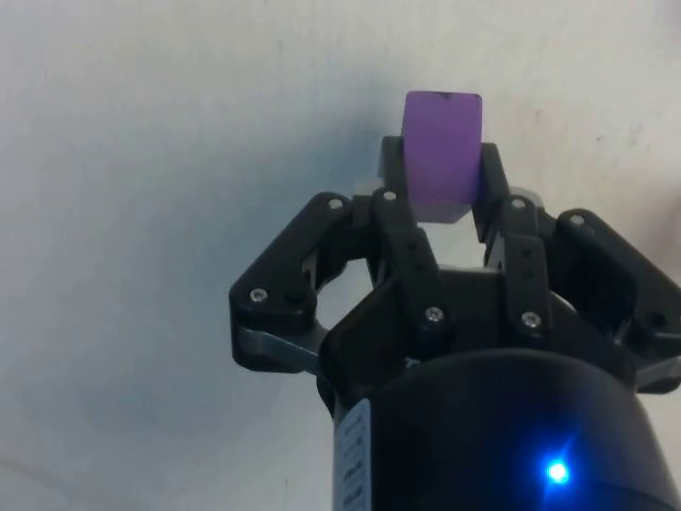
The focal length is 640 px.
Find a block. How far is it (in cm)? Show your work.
Pixel: (442, 158)
Opposite edges: (403, 157), (480, 157)
Apparent size = 480 - 403 = 77 px
Physical size: about 2.4 cm
Distance = focal length * physical size / apparent size = 640 * 2.4 / 77 = 19.9 cm
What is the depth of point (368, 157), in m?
0.329
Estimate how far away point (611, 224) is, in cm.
34.5
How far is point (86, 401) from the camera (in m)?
0.429
